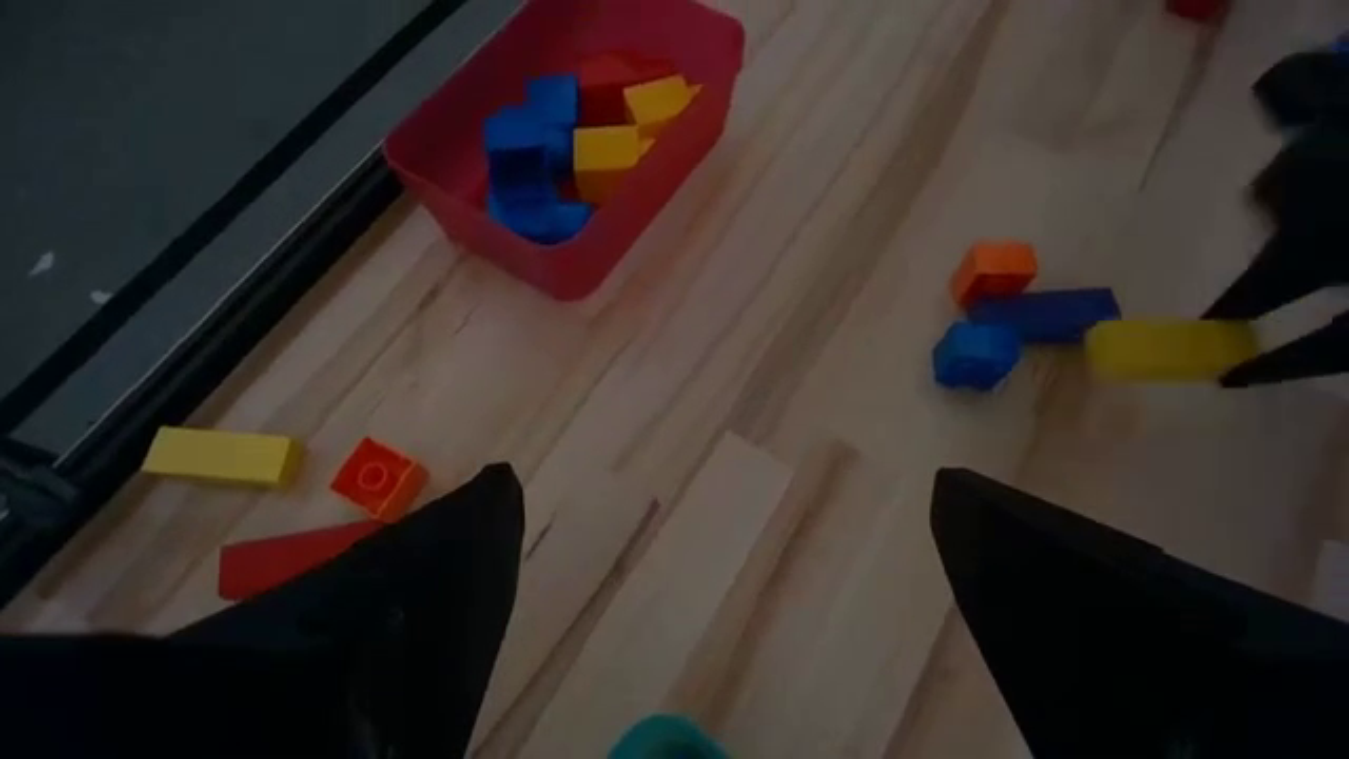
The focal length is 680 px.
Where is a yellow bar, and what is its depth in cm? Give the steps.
Location: (203, 454)
Edges: (149, 450), (299, 463)
Size in the image = √((299 − 149)² + (463 − 450)²) = 151 px
Physical size ≈ 7.6 cm
Depth = focal length × physical size ÷ size in the image = 680 × 7.6 ÷ 151 = 34.2 cm
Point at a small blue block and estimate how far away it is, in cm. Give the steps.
Location: (976, 355)
Edges: (973, 389), (977, 325)
Size in the image = √((977 − 973)² + (389 − 325)²) = 64 px
Physical size ≈ 3.4 cm
Depth = focal length × physical size ÷ size in the image = 680 × 3.4 ÷ 64 = 36.1 cm
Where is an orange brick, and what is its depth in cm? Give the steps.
Location: (995, 273)
Edges: (985, 243), (999, 296)
Size in the image = √((999 − 985)² + (296 − 243)²) = 55 px
Physical size ≈ 3.0 cm
Depth = focal length × physical size ÷ size in the image = 680 × 3.0 ÷ 55 = 37.1 cm
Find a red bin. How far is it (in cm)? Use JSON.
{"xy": [475, 93], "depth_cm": 39.0}
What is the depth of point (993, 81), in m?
0.451
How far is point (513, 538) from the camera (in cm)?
9.9
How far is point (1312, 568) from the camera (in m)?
0.321
